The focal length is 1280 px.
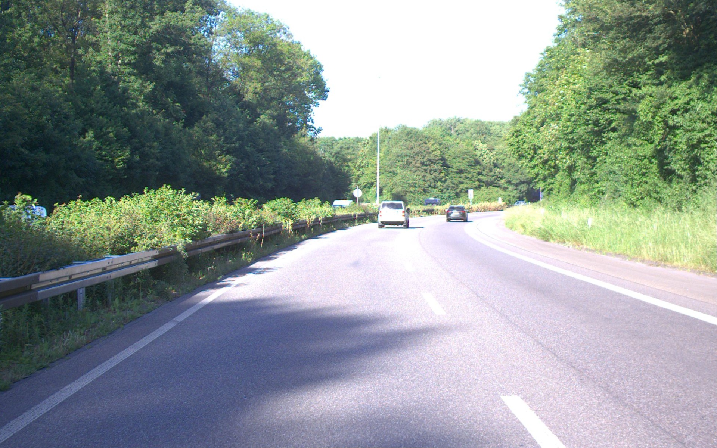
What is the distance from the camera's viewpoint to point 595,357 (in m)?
13.0

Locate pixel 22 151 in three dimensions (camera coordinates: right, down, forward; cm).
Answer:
(-1812, -367, 6957)

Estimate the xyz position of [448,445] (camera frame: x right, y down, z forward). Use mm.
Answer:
(588, 1432, 8153)

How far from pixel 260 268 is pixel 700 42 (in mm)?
25876

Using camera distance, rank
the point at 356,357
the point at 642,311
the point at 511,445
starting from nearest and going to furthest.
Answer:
the point at 511,445 → the point at 356,357 → the point at 642,311

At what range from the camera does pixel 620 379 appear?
11.4m

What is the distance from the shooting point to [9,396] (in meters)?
10.1

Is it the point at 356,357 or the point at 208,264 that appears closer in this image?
the point at 356,357

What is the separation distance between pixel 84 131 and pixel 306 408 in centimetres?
7015

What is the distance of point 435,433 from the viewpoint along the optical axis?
8574 millimetres

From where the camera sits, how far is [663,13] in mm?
45749

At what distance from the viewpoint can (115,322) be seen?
1575 centimetres

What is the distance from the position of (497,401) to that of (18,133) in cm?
6011

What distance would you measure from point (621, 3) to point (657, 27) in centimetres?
209

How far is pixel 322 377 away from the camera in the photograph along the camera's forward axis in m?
11.3

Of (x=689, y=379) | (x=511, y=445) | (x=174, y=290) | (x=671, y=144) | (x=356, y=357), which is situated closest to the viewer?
(x=511, y=445)

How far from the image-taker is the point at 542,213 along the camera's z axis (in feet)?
234

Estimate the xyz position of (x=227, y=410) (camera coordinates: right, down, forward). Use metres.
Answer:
(-0.95, 1.40, 9.46)

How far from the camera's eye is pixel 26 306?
12.8 metres

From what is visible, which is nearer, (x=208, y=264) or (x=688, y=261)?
(x=208, y=264)

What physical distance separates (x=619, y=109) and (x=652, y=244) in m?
29.7

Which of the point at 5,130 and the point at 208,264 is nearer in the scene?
the point at 208,264

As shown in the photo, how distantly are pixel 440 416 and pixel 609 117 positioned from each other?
58.6 metres
